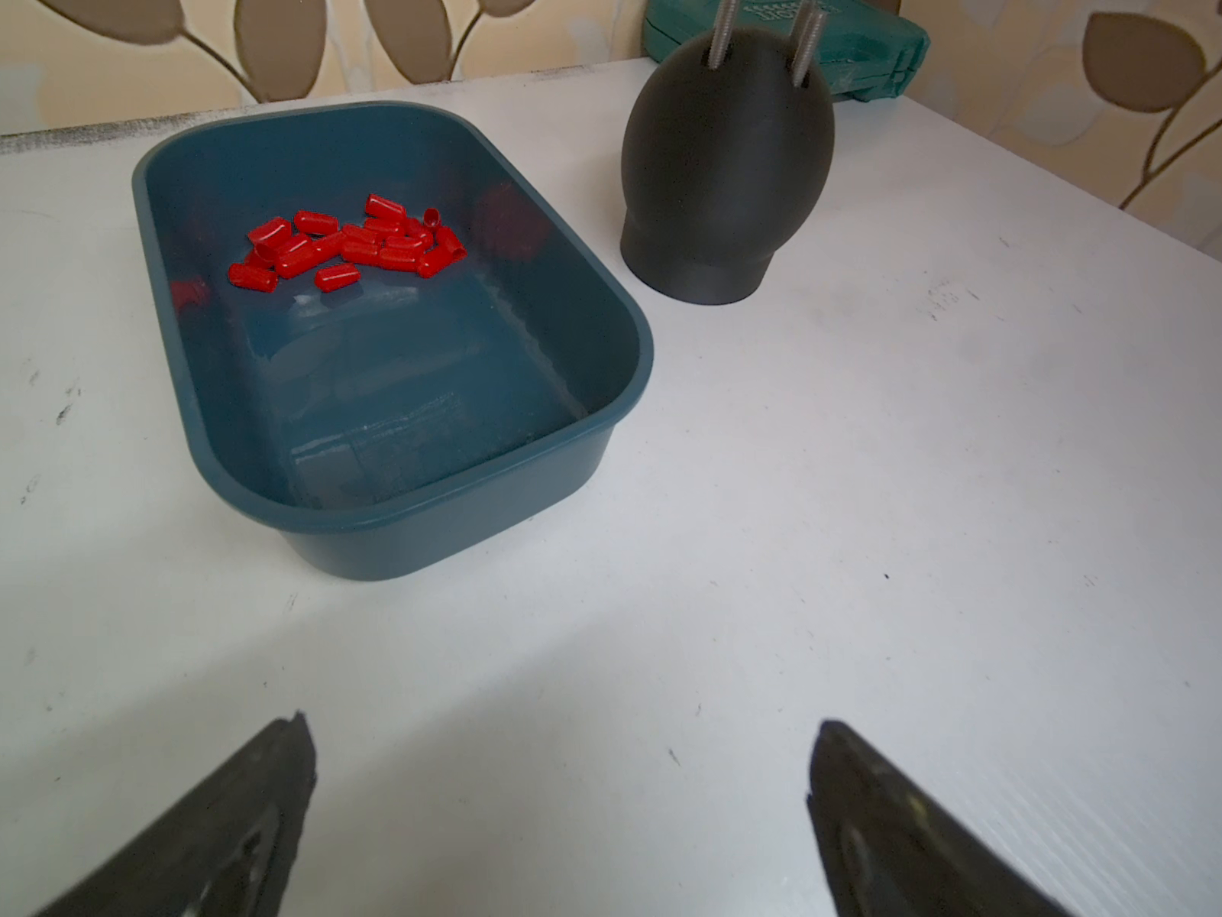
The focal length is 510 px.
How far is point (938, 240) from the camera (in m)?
0.399
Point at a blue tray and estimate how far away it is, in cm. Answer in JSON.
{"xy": [396, 412], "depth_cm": 24.9}
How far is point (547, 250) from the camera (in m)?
0.250
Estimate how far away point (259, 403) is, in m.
0.240
